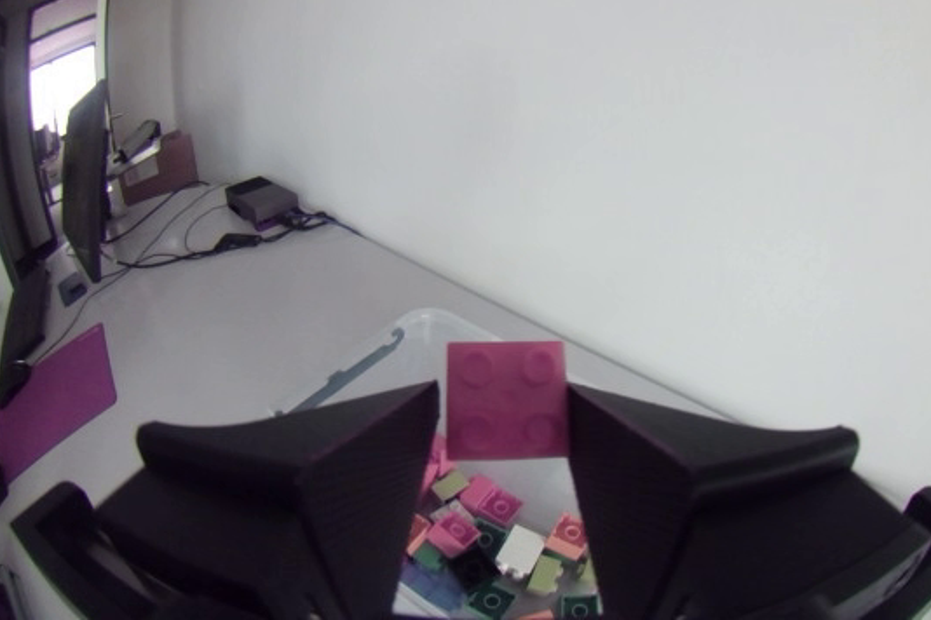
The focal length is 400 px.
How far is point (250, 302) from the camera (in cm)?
56.3
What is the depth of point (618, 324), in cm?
52.8
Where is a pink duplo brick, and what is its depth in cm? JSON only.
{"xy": [506, 375], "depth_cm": 12.4}
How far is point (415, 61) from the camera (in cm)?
52.7
